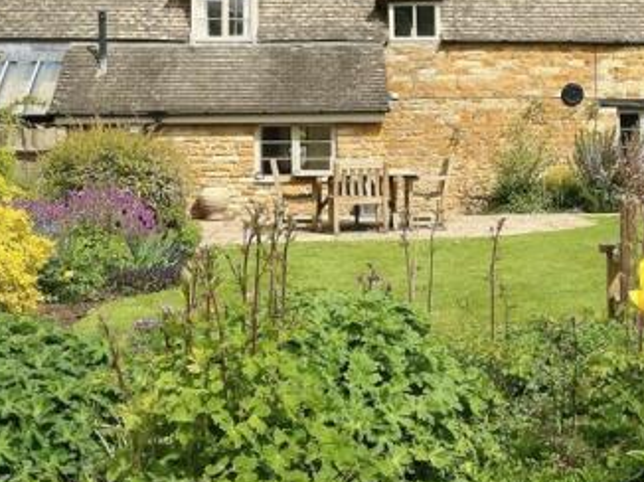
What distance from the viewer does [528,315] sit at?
1102cm

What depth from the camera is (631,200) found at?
29.9 feet

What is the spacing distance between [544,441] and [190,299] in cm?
205

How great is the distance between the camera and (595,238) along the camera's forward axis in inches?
693

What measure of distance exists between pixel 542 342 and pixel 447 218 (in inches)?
599

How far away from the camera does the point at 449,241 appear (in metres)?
17.7

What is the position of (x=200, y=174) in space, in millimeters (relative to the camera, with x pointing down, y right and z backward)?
(-1232, -2225, -23629)

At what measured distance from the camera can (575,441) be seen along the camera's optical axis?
6330 millimetres

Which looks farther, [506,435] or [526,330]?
[526,330]

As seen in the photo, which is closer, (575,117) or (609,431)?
(609,431)

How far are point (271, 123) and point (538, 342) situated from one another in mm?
16258

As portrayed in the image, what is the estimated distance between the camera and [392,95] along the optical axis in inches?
960

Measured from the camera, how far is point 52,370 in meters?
6.21

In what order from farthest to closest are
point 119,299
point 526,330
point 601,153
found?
point 601,153 → point 119,299 → point 526,330

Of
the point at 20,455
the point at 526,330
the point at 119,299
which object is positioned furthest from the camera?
the point at 119,299

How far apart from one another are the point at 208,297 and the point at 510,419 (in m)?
1.83

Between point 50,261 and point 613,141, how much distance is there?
520 inches

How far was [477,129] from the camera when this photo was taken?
24.5 metres

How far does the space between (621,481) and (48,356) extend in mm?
2789

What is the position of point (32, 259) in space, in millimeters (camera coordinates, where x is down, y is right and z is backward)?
(160, -2662, -12072)

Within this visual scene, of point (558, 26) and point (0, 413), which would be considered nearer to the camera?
point (0, 413)

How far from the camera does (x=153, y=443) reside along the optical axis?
5389 millimetres

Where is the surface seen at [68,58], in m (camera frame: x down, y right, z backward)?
(-3.52, -4.84, -24.62)
